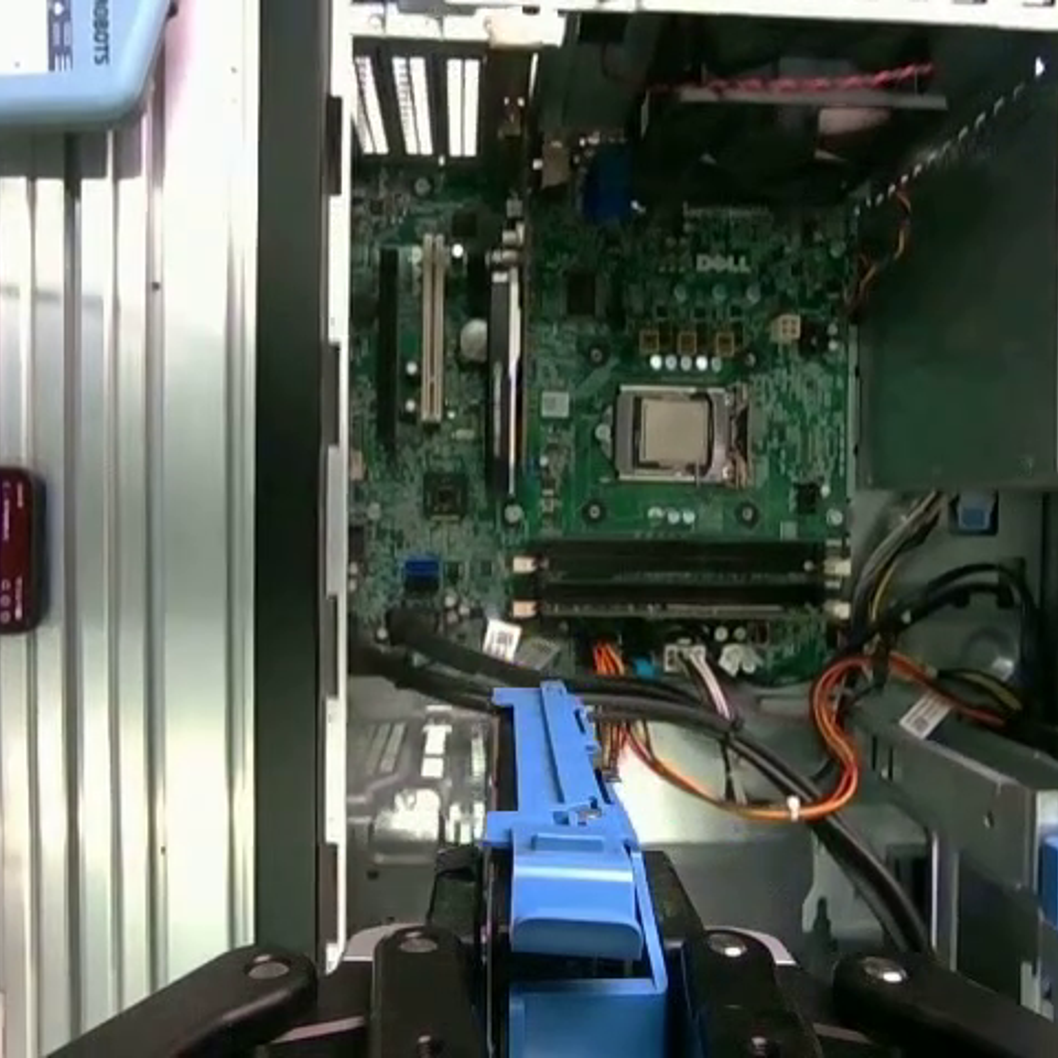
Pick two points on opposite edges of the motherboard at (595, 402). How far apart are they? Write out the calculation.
Real size ≈ 20.5 cm
Edge pixels: (569, 644), (615, 217)
Apparent size = √((615 − 569)² + (644 − 217)²) = 429 px
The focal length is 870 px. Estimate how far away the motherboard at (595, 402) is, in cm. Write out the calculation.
Distance from the camera = focal length × real size ÷ apparent size = 870 × 20.5 ÷ 429 = 41.6 cm
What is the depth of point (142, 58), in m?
0.383
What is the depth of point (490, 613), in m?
0.412
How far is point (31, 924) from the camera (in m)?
0.428
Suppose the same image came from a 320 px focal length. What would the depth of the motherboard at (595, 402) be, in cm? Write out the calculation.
Distance from the camera = focal length × real size ÷ apparent size = 320 × 20.5 ÷ 429 = 15.3 cm
